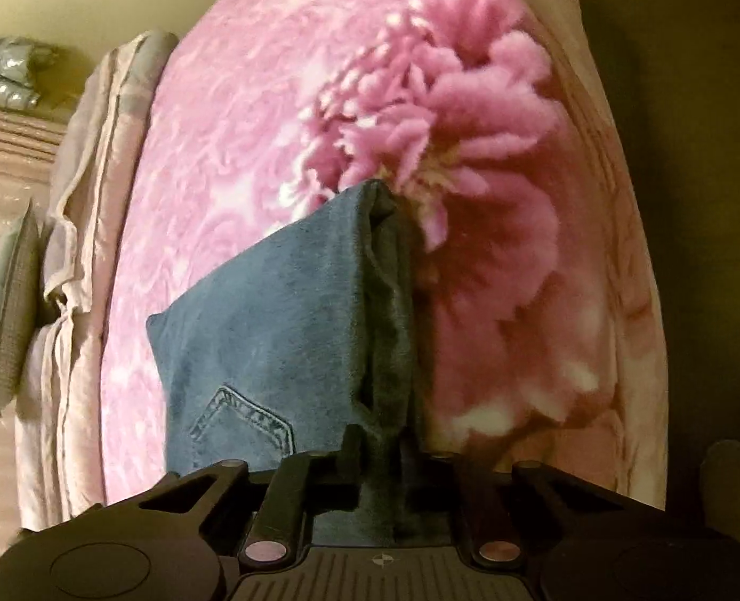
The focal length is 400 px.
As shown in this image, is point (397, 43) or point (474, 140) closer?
point (474, 140)

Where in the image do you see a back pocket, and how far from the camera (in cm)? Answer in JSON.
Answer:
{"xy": [245, 425], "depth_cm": 16.5}

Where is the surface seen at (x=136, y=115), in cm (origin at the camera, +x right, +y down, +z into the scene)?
(-52.1, -42.7, 71.0)

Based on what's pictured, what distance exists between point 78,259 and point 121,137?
28.4cm

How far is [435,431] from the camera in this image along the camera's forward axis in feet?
0.472

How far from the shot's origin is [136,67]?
72.9cm

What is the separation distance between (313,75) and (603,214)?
9.57 inches

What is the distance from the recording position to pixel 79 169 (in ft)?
2.034

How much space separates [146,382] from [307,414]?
365 millimetres

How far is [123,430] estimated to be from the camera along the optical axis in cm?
46.8

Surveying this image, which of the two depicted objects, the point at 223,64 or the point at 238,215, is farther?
the point at 223,64

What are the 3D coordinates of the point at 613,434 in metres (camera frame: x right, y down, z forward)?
(0.083, 0.044, 0.111)

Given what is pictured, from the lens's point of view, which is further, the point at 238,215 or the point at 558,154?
the point at 238,215

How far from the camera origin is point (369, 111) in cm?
21.7

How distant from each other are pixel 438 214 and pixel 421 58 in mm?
106

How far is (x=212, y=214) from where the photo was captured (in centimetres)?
34.3

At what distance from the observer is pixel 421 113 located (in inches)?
7.37

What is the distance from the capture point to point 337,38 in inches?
10.52
